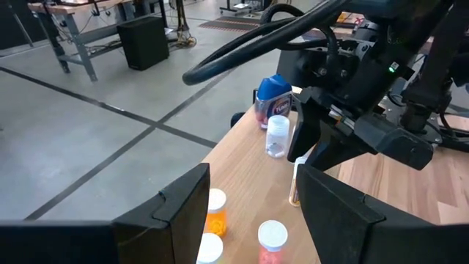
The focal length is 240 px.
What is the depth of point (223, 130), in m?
2.137
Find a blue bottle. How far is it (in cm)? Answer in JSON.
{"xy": [272, 105], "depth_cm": 40.1}
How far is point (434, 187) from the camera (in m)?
0.502
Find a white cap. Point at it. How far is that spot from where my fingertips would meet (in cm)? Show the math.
Where the fingertips would meet: at (258, 175), depth ≈ 11.0 cm
White cap: at (272, 233), depth ≈ 21.0 cm
Ahead = object depth − fingertip depth = 21.0 − 11.0 = 10.0 cm
Right of the fingertips ≈ 2.3 cm
Down from the fingertips ≈ 6.9 cm
Distance = √(ahead² + right² + down²) = √(10.0² + 2.3² + 6.9²) = 12.4 cm
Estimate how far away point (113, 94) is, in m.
2.755
